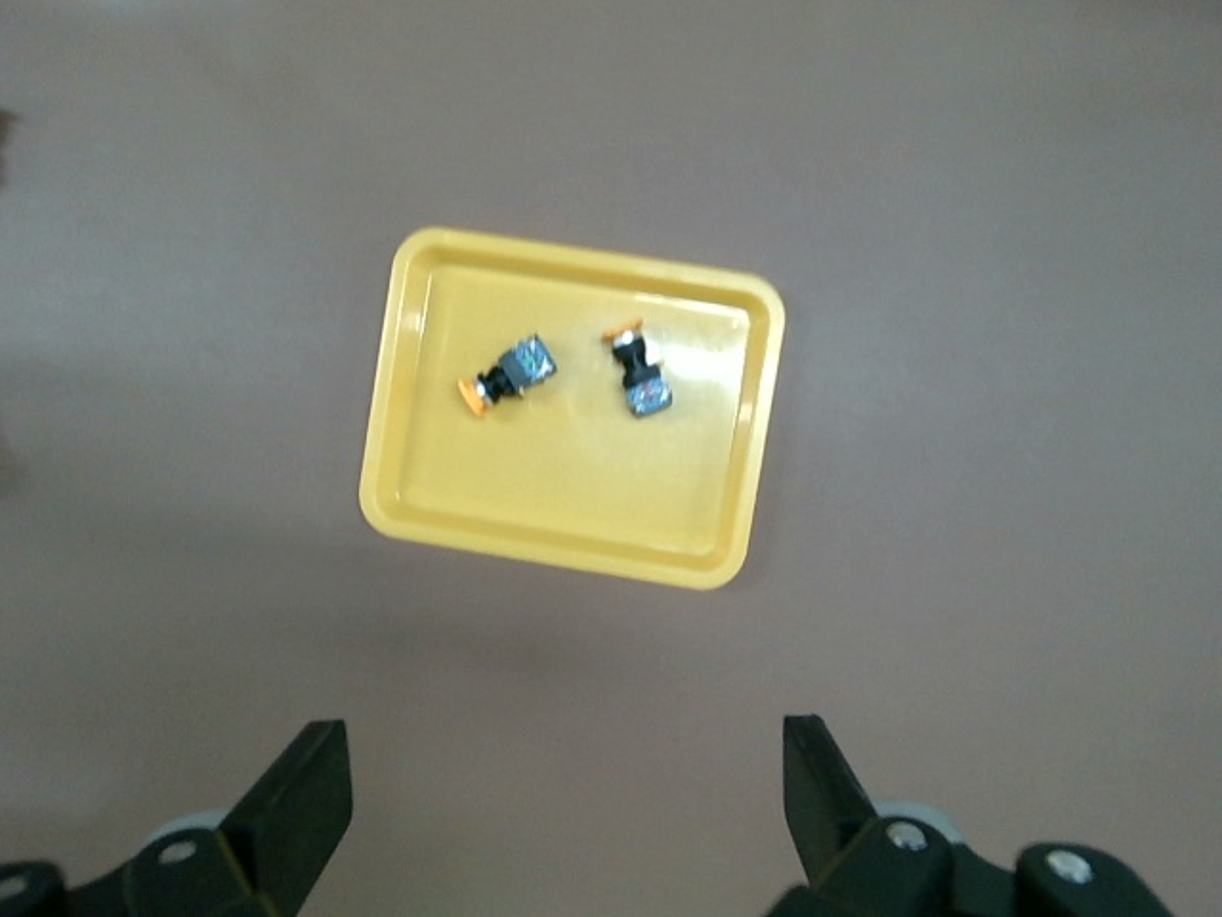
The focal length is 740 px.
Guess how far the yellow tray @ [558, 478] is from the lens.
25.6 in

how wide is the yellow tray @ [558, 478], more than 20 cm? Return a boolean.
true

